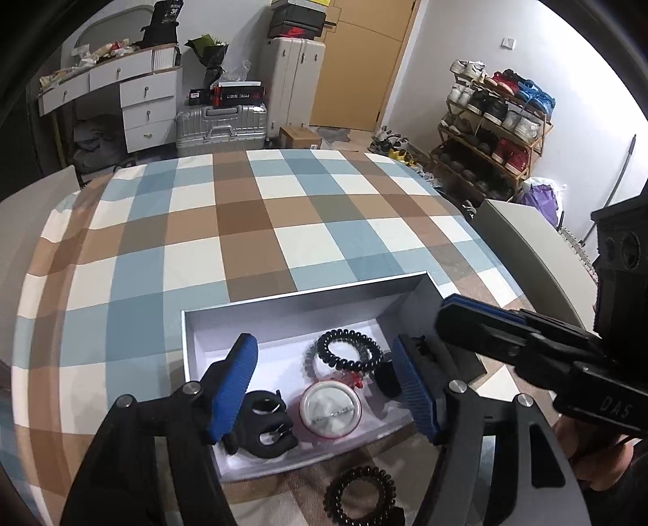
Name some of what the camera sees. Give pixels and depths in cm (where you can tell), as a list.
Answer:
- round red-rimmed case (330, 409): 14.8 cm
- open grey box (307, 297): 15.9 cm
- black coil hair tie (348, 347)
- checked cloth (251, 226): 27.9 cm

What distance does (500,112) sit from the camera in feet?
2.844

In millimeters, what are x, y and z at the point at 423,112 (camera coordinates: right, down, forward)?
(833, -1388, 1647)

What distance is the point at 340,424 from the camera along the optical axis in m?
0.142

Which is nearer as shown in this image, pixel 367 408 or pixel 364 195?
pixel 367 408

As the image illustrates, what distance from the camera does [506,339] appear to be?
80 millimetres

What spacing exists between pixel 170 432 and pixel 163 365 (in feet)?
0.460

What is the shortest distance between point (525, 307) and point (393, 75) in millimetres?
2327

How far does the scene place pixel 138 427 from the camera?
51 millimetres

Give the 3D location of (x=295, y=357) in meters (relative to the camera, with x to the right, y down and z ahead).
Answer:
(-0.023, 0.064, 0.190)

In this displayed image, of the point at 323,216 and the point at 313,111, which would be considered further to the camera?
the point at 313,111

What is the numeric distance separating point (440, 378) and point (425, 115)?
87.69 inches

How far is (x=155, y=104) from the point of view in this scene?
884mm

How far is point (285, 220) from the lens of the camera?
298 millimetres

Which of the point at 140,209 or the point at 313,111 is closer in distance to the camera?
the point at 140,209

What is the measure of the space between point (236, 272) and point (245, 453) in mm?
164

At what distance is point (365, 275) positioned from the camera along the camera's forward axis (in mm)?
265

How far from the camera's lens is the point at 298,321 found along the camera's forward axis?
181 mm
